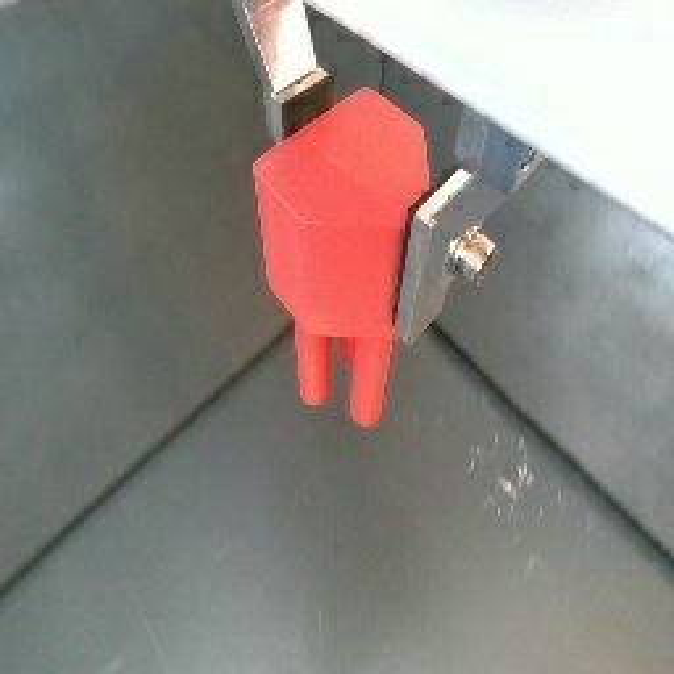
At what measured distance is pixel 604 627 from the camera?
0.789 feet

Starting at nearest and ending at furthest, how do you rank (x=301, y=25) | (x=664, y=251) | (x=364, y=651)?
(x=301, y=25)
(x=364, y=651)
(x=664, y=251)

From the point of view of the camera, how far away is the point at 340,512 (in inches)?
10.55

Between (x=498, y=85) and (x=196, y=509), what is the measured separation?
254 millimetres

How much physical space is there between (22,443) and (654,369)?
383 millimetres

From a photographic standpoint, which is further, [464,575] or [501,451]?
[501,451]

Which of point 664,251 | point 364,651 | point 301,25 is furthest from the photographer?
point 664,251

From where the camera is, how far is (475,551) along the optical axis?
10.19 inches

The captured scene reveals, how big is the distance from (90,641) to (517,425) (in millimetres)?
292

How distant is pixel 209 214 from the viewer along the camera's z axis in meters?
0.29

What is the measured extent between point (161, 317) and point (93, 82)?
11.2 cm

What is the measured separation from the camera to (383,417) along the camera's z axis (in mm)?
300

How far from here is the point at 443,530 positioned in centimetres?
26.4

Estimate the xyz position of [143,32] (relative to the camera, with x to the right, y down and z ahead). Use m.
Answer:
(-0.117, -0.146, 0.258)

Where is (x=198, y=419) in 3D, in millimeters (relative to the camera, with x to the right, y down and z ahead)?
(-93, 43, 295)

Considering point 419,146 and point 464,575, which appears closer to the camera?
point 419,146

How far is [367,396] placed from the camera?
0.587 ft

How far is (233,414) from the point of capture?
0.976ft

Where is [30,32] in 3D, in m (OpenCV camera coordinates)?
(-0.166, -0.128, 0.228)

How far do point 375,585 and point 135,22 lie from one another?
0.30 metres

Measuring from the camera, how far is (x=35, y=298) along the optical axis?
0.771 ft

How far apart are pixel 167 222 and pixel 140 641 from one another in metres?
0.19
